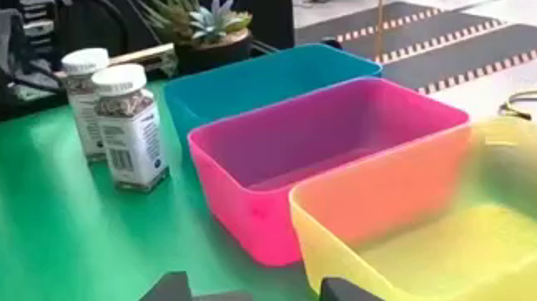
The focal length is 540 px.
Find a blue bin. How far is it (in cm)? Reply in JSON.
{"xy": [238, 87], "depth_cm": 57.1}
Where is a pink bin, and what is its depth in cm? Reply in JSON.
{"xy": [268, 148], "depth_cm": 47.1}
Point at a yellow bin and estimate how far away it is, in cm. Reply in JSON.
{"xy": [489, 225], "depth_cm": 38.3}
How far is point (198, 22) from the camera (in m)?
0.67
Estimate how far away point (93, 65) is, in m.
0.50
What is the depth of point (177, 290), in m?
0.10
